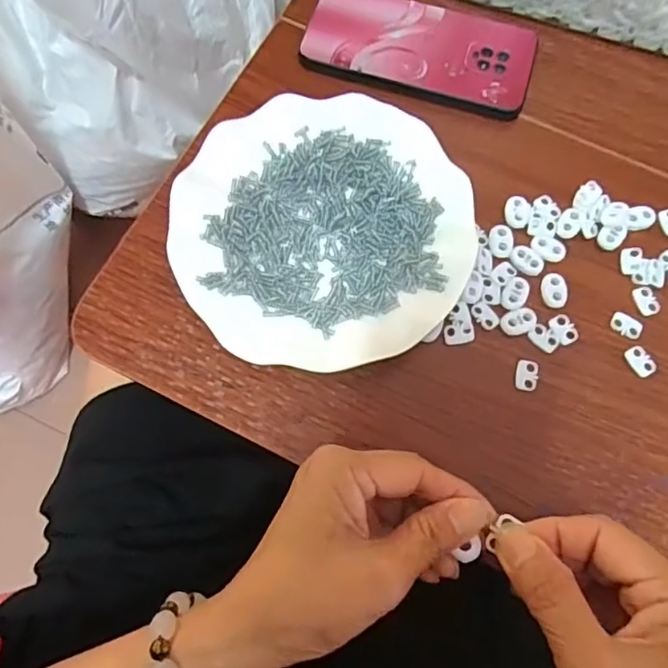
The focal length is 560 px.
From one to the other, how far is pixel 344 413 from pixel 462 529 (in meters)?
0.109

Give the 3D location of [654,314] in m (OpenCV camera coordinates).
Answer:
(0.203, -0.012, 0.356)

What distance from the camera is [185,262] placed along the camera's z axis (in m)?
0.340

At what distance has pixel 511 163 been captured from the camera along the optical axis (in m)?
0.390

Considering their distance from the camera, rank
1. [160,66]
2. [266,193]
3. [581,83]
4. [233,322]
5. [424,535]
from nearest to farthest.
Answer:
[424,535] < [233,322] < [266,193] < [581,83] < [160,66]

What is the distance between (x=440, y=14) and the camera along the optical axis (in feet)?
1.380

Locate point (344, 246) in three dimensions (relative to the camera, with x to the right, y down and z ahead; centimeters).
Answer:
(0.7, -5.6, 36.1)

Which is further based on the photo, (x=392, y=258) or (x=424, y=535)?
(x=392, y=258)

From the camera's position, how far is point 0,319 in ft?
2.377

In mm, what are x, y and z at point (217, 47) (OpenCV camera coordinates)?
(-136, -334, 659)

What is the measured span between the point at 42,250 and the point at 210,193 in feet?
1.541

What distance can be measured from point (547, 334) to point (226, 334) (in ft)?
0.643

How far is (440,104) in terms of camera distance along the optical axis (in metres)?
0.396

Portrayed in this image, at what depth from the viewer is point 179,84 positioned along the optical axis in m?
0.678

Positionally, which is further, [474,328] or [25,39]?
[25,39]

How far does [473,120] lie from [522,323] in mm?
151

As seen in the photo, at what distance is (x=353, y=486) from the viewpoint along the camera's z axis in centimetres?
24.5

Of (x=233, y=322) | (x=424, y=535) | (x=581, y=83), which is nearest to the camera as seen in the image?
(x=424, y=535)

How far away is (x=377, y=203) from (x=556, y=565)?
233 millimetres

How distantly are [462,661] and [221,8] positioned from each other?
68.6 centimetres

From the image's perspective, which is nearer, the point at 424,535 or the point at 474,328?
the point at 424,535

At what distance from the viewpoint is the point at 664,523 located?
0.319 m

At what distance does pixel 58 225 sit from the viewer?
73.3 cm
